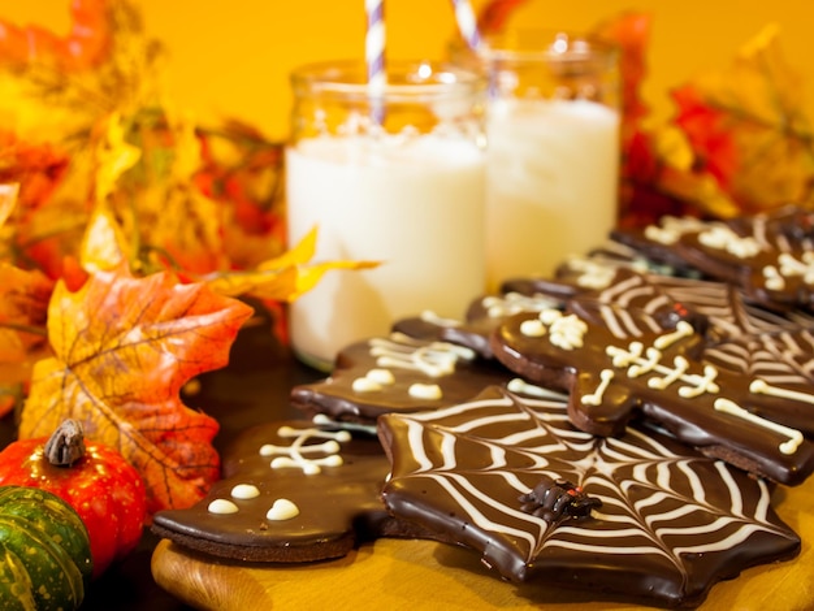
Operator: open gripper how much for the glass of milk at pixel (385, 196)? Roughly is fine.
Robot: 68 millimeters
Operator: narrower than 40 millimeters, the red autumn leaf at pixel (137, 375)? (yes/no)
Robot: no
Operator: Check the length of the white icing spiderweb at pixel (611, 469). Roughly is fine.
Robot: 108 millimeters
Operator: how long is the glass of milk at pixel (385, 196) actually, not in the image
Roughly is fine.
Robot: 107 millimeters
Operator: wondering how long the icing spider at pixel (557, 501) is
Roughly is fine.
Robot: 21 millimeters
